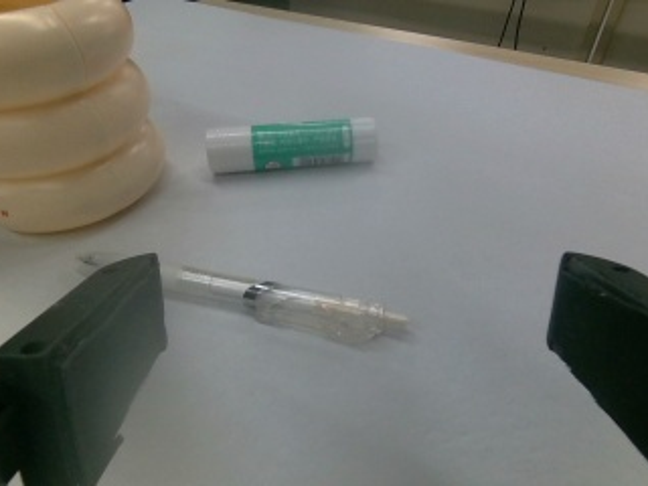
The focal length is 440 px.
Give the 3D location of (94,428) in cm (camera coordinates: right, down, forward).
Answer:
(-3.4, 2.8, 6.5)

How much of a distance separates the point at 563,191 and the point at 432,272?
0.100 meters

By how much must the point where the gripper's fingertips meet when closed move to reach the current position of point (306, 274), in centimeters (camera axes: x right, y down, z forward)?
(-1.5, 0.7, 8.2)

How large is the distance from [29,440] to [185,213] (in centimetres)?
17.6

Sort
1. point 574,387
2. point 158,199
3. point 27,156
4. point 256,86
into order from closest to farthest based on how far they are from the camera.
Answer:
point 574,387 → point 27,156 → point 158,199 → point 256,86

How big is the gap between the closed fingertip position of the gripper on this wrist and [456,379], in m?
0.071

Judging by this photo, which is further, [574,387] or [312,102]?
[312,102]

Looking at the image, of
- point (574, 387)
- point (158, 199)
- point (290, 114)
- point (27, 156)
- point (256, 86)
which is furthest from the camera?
point (256, 86)

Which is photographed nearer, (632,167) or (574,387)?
(574,387)

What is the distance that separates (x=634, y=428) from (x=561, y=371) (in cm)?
8.7

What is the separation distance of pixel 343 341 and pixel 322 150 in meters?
0.119

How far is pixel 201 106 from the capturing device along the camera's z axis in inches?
12.81

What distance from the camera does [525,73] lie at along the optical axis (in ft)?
1.168

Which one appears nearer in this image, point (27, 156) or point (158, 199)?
point (27, 156)

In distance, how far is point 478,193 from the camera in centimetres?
23.6

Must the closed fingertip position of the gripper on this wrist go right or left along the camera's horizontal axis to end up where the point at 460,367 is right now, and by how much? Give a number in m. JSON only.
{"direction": "right", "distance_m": 0.042}

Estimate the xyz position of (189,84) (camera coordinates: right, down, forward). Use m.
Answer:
(-0.110, -0.130, 0.356)

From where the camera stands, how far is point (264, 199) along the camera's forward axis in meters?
0.236

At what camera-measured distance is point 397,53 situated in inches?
15.58

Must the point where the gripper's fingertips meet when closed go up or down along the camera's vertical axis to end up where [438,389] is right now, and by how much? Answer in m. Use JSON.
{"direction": "down", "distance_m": 0.044}

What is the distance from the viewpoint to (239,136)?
0.242 m

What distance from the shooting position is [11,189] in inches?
7.60

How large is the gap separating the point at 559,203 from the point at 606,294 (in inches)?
6.59

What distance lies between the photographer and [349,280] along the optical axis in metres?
0.191

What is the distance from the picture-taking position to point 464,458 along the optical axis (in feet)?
0.441

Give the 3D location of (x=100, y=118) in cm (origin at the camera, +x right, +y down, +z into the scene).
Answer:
(-9.9, -5.5, 19.3)

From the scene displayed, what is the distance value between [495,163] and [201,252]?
174mm
